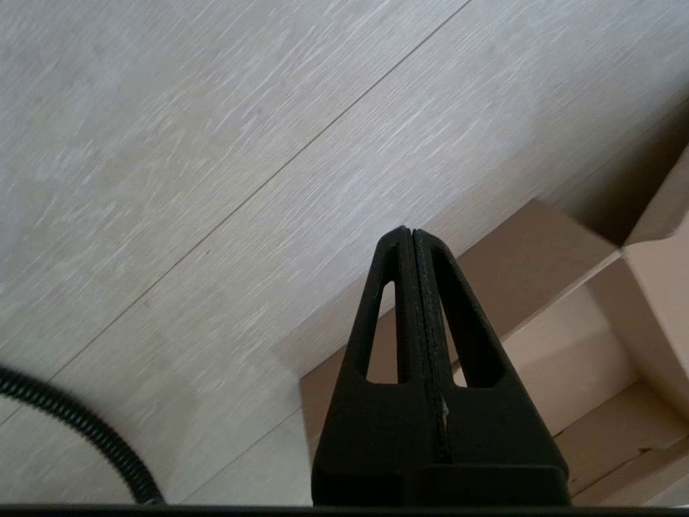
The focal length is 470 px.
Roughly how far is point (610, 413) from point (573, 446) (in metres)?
0.059

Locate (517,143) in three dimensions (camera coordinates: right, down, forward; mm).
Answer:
(151, -101, 399)

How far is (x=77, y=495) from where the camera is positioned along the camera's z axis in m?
0.492

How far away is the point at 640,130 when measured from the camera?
1.339 feet

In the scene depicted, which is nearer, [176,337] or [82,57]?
[82,57]

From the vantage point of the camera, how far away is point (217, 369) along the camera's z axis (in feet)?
1.506

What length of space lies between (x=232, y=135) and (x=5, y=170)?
168 millimetres

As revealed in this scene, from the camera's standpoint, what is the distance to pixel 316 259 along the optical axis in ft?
1.388

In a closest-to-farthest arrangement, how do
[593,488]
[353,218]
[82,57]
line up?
1. [82,57]
2. [353,218]
3. [593,488]

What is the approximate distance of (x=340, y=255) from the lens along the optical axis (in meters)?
0.425

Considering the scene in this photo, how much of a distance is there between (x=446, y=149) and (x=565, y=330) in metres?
0.248

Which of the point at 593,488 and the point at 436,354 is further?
the point at 593,488

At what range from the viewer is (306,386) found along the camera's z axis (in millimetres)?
467

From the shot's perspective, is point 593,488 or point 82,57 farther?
point 593,488

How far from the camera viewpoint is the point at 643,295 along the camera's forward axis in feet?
1.123

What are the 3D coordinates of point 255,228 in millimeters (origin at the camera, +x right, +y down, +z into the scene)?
(-76, -26, 404)

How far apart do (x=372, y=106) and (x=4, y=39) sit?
0.254 meters

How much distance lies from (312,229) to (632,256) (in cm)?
25.1

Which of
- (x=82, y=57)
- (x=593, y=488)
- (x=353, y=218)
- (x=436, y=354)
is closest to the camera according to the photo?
(x=436, y=354)

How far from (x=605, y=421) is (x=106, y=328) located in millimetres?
547

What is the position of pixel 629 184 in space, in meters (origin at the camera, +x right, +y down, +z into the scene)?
(0.272, -0.071, 0.430)

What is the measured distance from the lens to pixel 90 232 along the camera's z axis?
1.268 ft

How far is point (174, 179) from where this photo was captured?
1.238 ft
